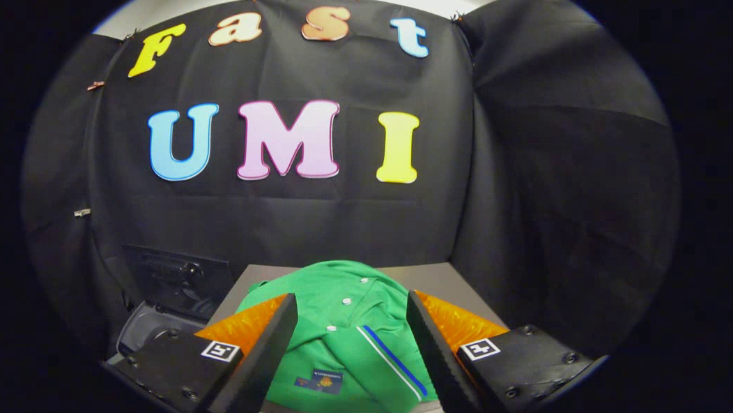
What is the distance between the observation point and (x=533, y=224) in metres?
0.643

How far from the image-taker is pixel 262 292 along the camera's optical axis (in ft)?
0.751

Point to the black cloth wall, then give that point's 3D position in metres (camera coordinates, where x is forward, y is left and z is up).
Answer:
[293, 222], at (0.798, 0.263, -0.066)

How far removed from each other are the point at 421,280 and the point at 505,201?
0.630 metres

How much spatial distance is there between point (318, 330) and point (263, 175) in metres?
0.685

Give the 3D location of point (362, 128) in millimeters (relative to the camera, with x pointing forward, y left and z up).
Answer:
(793, 12, 326)

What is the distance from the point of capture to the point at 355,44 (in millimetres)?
700

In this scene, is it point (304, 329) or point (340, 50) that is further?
point (340, 50)

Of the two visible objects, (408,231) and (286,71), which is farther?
(408,231)

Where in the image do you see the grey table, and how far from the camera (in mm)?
(439, 277), 357 mm

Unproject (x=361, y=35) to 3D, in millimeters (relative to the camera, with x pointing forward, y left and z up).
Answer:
(691, 9, 817)

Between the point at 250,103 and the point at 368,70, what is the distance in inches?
18.51

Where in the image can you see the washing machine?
(154, 322)

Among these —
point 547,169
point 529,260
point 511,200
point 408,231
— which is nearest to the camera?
point 547,169

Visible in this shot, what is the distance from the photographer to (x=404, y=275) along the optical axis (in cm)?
36.3

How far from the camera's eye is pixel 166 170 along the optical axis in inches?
23.73

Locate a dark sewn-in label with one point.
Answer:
[321,381]

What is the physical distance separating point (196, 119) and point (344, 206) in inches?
27.19

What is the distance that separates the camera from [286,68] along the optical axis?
0.659 metres

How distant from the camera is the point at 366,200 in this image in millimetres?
854

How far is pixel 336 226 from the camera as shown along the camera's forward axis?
0.845 metres
